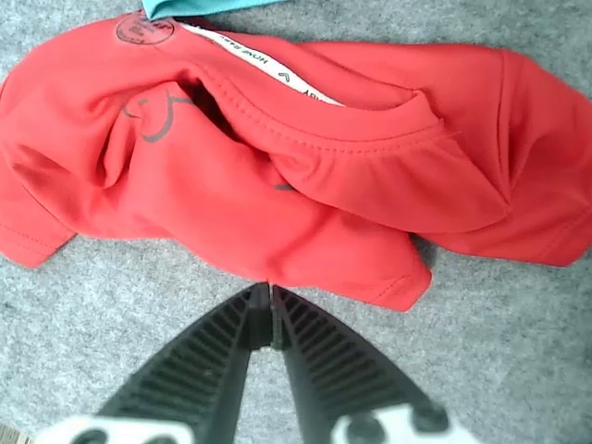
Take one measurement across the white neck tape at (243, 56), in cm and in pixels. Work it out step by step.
Actual size ≈ 6.7 cm
Opposite edges: (202, 28), (340, 106)
Apparent size = √((340 − 202)² + (106 − 28)²) = 159 px
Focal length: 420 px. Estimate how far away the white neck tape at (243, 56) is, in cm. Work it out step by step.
Distance from the camera = focal length × actual size ÷ apparent size = 420 × 6.7 ÷ 159 = 17.7 cm
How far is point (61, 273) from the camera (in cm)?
23.2
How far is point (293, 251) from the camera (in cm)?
18.2
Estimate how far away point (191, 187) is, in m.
0.16
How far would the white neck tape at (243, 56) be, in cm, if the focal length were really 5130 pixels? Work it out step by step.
Distance from the camera = focal length × actual size ÷ apparent size = 5130 × 6.7 ÷ 159 = 216.2 cm
